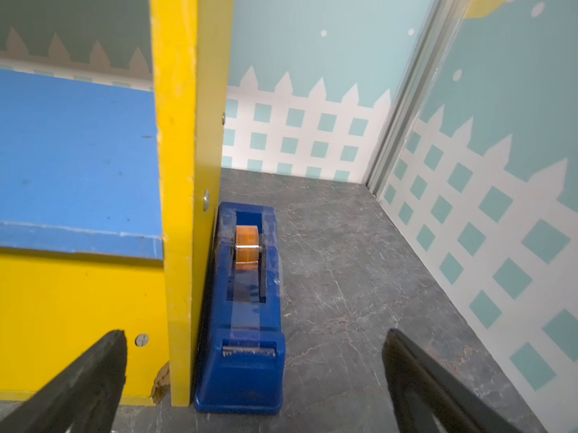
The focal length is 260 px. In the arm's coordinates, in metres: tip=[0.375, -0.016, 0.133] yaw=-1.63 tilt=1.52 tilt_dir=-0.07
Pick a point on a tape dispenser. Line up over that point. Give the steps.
Tape dispenser: at (242, 324)
Spot straight below the gripper: below the image
Offset right in the image ≈ 0.000 m
Offset up in the image ≈ 0.058 m
Image right, in the arm's axes = (cos(yaw), sin(yaw)) = (cos(-1.63), sin(-1.63)) = (-0.059, -0.998)
Image up, in the arm's axes = (-sin(yaw), cos(yaw)) = (0.998, -0.059)
Move = offset right * image right + offset up * image up = 0.000 * (-0.059, -0.998) + 0.058 * (0.998, -0.059) = (0.058, -0.003) m
New position = tip + move = (0.375, -0.016) + (0.058, -0.003) = (0.433, -0.019) m
Distance to move = sqrt(0.058^2 + (-0.003)^2) = 0.058 m
Lined up to begin with (within 0.02 m)? 0.058 >= 0.02, so no
